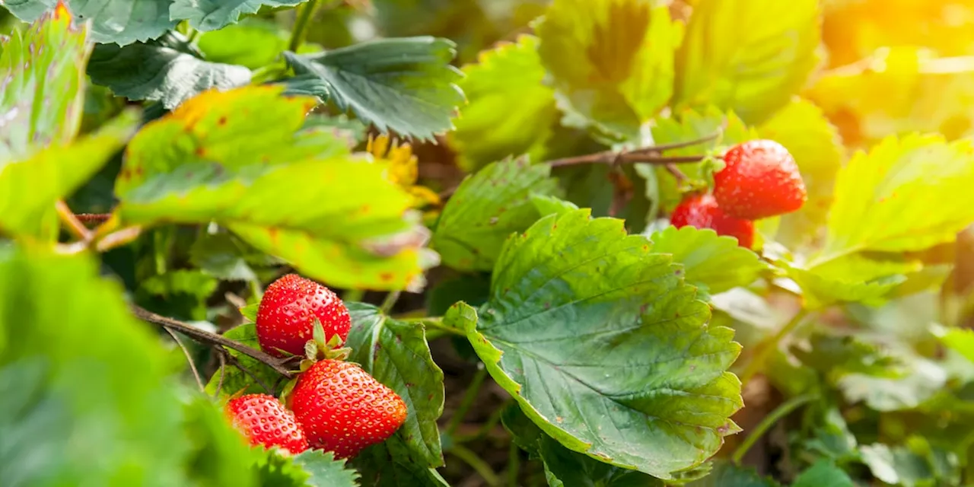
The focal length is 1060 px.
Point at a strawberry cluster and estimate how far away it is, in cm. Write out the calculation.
Position in the image: (319, 383)
Edges: (281, 278), (343, 456)
Size in the image = sqrt((343 - 281)^2 + (456 - 278)^2) = 188 px
Actual size: about 5.1 cm
Distance = focal length * actual size / size in the image = 1060 * 5.1 / 188 = 28.8 cm
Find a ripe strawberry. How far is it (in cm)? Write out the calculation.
Position in the image: (345, 408)
Edges: (292, 390), (402, 424)
Size in the image = sqrt((402 - 292)^2 + (424 - 390)^2) = 115 px
Actual size: about 3.1 cm
Distance = focal length * actual size / size in the image = 1060 * 3.1 / 115 = 28.6 cm
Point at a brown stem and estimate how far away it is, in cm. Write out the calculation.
Position in the image: (211, 338)
Edges: (131, 307), (292, 375)
Size in the image = sqrt((292 - 131)^2 + (375 - 307)^2) = 175 px
Actual size: about 4.7 cm
Distance = focal length * actual size / size in the image = 1060 * 4.7 / 175 = 28.5 cm
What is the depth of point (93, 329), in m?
0.191
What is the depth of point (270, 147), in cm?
22.5
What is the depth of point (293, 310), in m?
0.293
